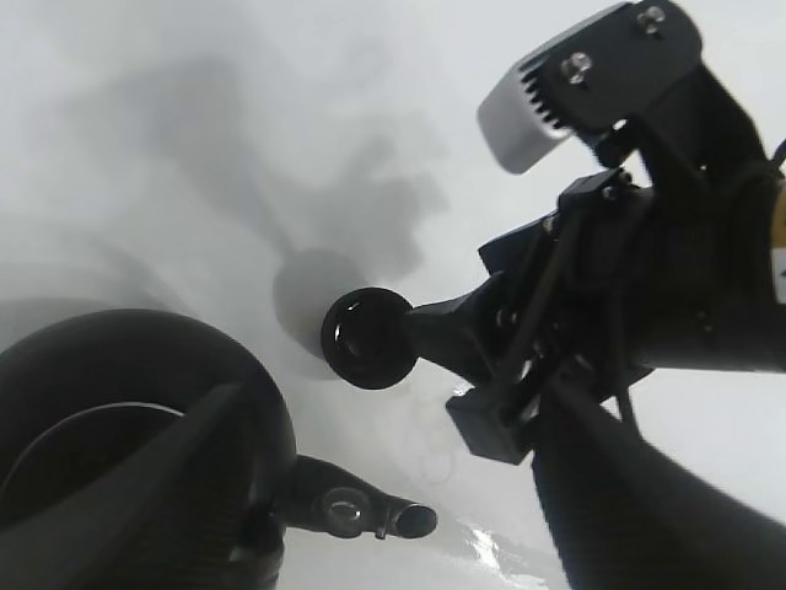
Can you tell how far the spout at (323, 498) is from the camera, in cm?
24 cm.

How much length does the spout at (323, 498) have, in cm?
6 cm.

